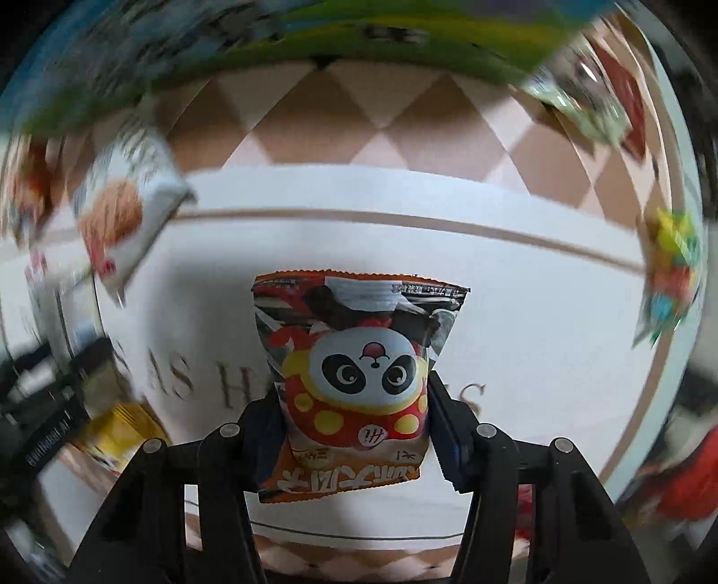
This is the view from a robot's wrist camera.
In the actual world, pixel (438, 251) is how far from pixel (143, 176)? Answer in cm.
16.7 centimetres
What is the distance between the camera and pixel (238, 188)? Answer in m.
0.117 metres
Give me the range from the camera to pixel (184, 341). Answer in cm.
13.5 centimetres
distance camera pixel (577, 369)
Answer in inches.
5.4 inches
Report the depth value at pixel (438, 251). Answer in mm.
120 millimetres
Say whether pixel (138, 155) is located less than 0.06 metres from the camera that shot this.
no
